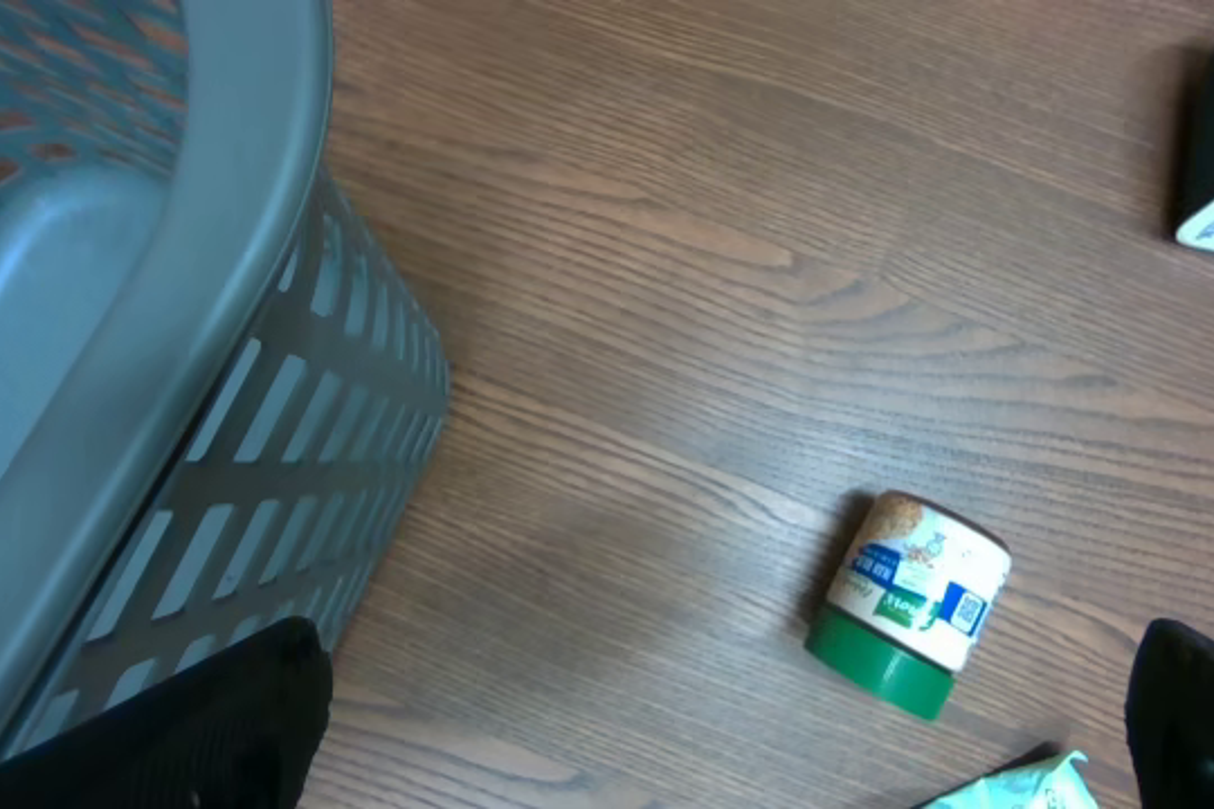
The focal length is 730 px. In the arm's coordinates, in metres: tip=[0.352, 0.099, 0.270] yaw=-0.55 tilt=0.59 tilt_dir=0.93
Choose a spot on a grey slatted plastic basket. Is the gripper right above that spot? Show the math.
Grey slatted plastic basket: at (210, 367)
Where the gripper would land: (658, 547)
Offset right in the image ~ -0.067 m
Offset up in the image ~ 0.039 m
Image right, in the arm's axes = (cos(yaw), sin(yaw)) = (cos(-0.55), sin(-0.55)) = (0.853, -0.523)
Image up, in the arm's axes = (-sin(yaw), cos(yaw)) = (0.523, 0.853)
Move = offset right * image right + offset up * image up = -0.067 * (0.853, -0.523) + 0.039 * (0.523, 0.853) = (-0.037, 0.068) m
Target = tip + move = (0.352, 0.099) + (-0.037, 0.068) = (0.315, 0.167) m
Length of the move = sqrt((-0.037)**2 + 0.068**2) = 0.077 m
Lined up (within 0.02 m)? 0.077 >= 0.02, so no
